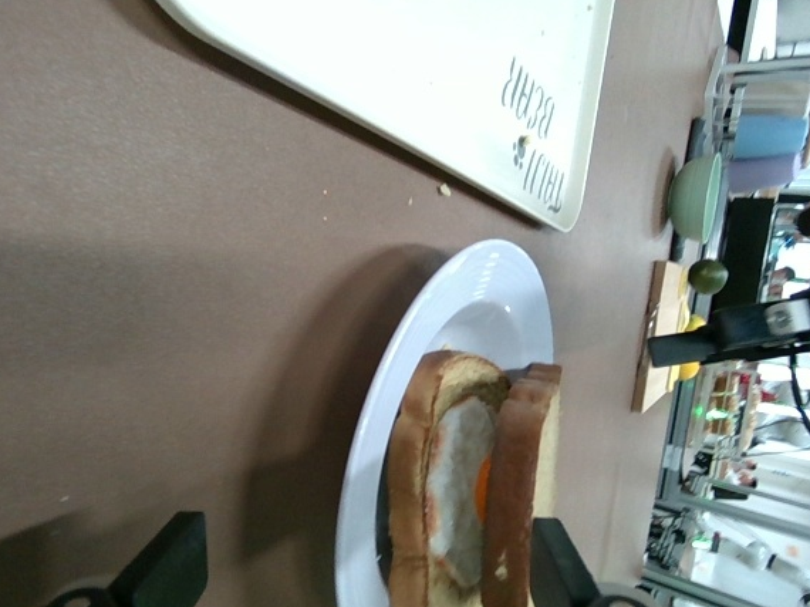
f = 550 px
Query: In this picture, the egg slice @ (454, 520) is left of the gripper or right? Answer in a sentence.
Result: Relative to my fingers, the egg slice @ (454, 520) is on my right.
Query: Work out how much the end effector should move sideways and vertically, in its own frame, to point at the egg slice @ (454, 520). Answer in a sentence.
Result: The in-plane displacement from the gripper axis to the egg slice @ (454, 520) amounts to 33 mm to the right and 28 mm down.
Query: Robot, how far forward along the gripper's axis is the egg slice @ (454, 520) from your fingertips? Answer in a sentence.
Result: The axial distance from the jaws to the egg slice @ (454, 520) is 85 mm.
